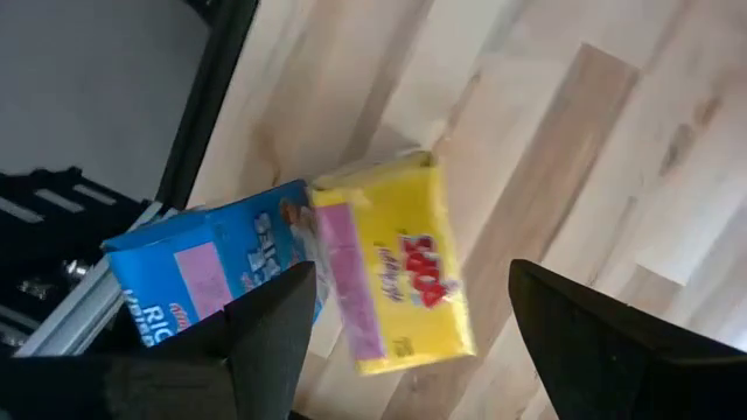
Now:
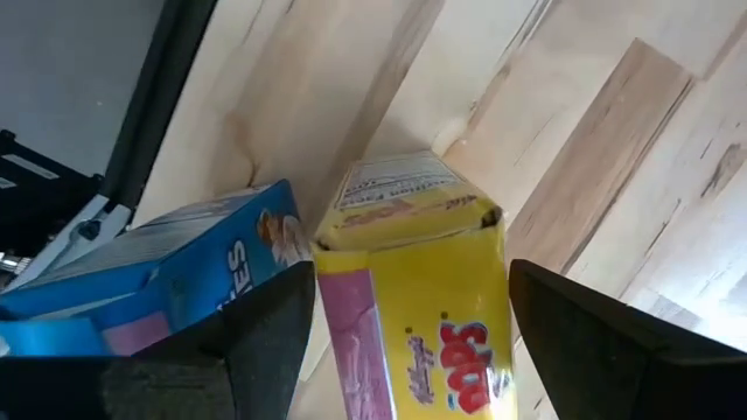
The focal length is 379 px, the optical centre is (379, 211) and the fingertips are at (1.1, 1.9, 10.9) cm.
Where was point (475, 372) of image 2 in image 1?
[429, 275]
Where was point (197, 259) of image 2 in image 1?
[232, 218]
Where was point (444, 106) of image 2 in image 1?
[428, 110]
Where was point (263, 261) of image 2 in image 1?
[283, 234]
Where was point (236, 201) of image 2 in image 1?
[262, 192]
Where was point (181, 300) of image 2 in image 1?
[224, 239]
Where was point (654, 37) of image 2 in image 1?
[598, 39]
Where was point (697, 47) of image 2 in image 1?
[637, 43]
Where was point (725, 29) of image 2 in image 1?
[660, 26]
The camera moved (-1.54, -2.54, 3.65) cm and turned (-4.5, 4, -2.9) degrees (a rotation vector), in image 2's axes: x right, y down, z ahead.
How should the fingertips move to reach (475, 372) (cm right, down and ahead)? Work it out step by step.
Match in image 1: (429, 275)
Lens distortion: small
Without the rotation = (429, 275) rotated by (4.5, -4, 2.9) degrees = (399, 246)
Shift in y = 246 - 372 = -126 px
Pixels from centre = 246 - 211 = 35 px
Depth = (focal length · move down - pixels from centre · move ahead) / shift = (379 · (-2.54) - 35 · 3.65) / (-126) = (-962.66 - 127.75) / (-126) = -1090.41 / (-126) = 8.7 cm
Right of the camera = (x - centre x) · depth / focal length = (475 - 379) · 8.7 / 379 = 2.2 cm
Down from the camera = (y - centre y) · depth / focal length = (372 - 211) · 8.7 / 379 = 3.7 cm
From the fingertips = (right, down, depth) - fingertips = (2.2, 3.7, 8.7) - (1.1, 1.9, 10.9) = (1.1, 1.8, -2.2) cm
Between the fingers? maybe
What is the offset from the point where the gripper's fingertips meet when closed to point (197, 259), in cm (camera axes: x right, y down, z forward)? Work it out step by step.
Match in image 1: (232, 218)
Lens distortion: small
Without the rotation = (232, 218) rotated by (4.5, -4, 2.9) degrees = (201, 180)
Shift in y = 180 - 259 = -79 px
Pixels from centre = 180 - 211 = -31 px
Depth = (focal length · move down - pixels from centre · move ahead) / shift = (379 · (-2.54) - (-31) · 3.65) / (-79) = (-962.66 - (-113.15)) / (-79) = -849.51 / (-79) = 10.8 cm
Right of the camera = (x - centre x) · depth / focal length = (197 - 379) · 10.8 / 379 = -5.2 cm
Down from the camera = (y - centre y) · depth / focal length = (259 - 211) · 10.8 / 379 = 1.4 cm
From the fingertips = (right, down, depth) - fingertips = (-5.2, 1.4, 10.8) - (1.1, 1.9, 10.9) = (-6.3, -0.5, -0.1) cm
Between the fingers? no
